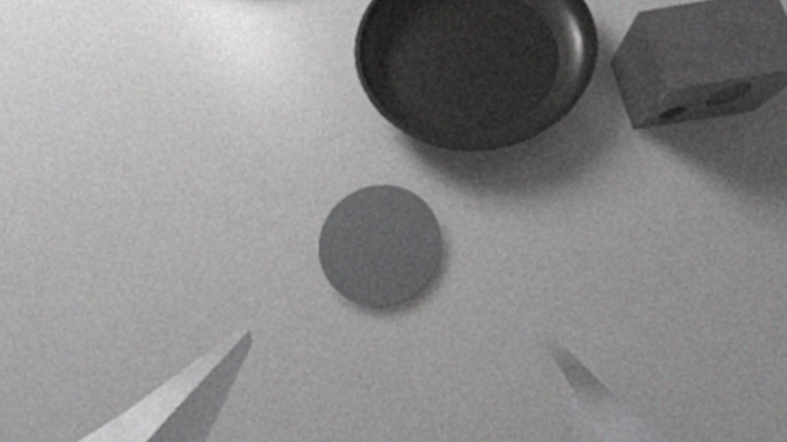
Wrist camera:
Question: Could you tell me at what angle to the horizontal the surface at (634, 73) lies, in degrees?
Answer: 90 deg

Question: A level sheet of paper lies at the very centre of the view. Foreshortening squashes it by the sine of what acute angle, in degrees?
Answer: 72 deg

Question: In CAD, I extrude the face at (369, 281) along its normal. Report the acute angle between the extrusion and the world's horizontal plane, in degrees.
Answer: 90 deg

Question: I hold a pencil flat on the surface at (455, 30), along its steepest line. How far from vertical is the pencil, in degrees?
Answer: 90 deg

